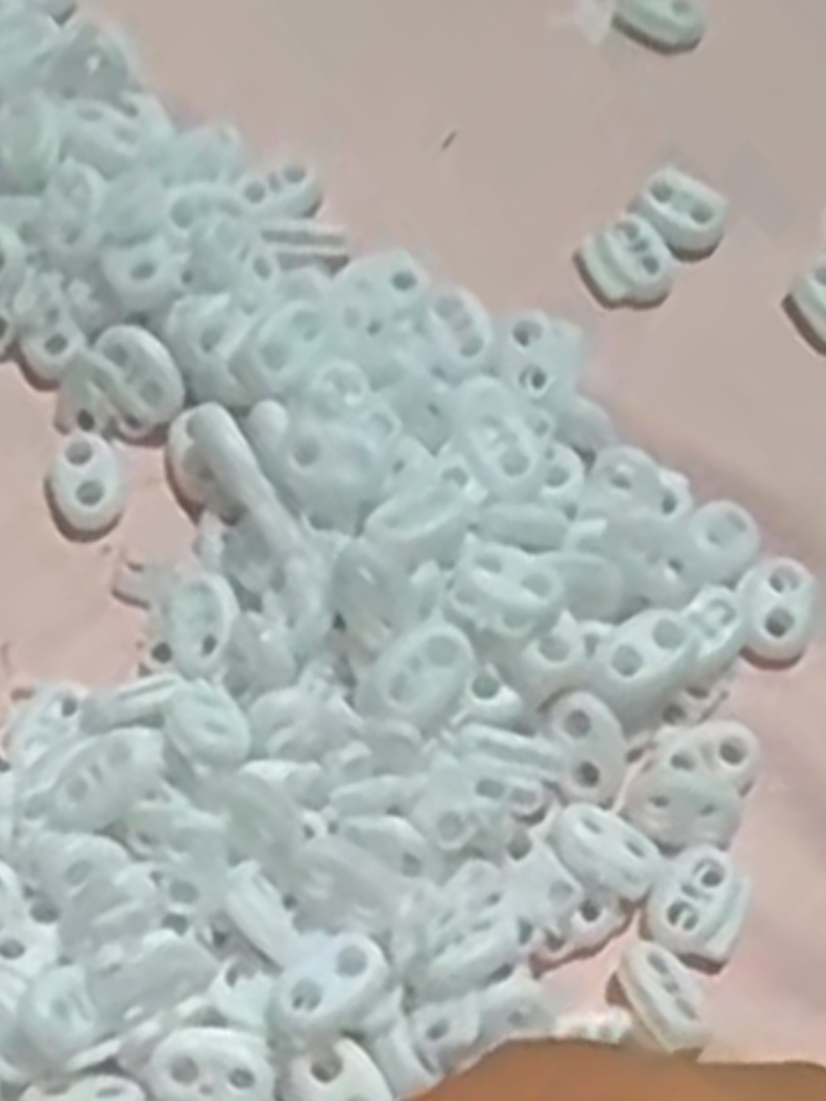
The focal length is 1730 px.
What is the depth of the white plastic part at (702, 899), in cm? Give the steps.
Opposite edges: (727, 852), (675, 956)
True size ≈ 2.2 cm
Apparent size = √((727 - 675)² + (956 - 852)²) = 116 px
Distance = focal length × true size / apparent size = 1730 × 2.2 / 116 = 32.8 cm
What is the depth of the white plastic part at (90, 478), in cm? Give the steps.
Opposite edges: (86, 430), (86, 541)
True size ≈ 2.3 cm
Apparent size = 541 - 430 = 111 px
Distance = focal length × true size / apparent size = 1730 × 2.3 / 111 = 35.8 cm
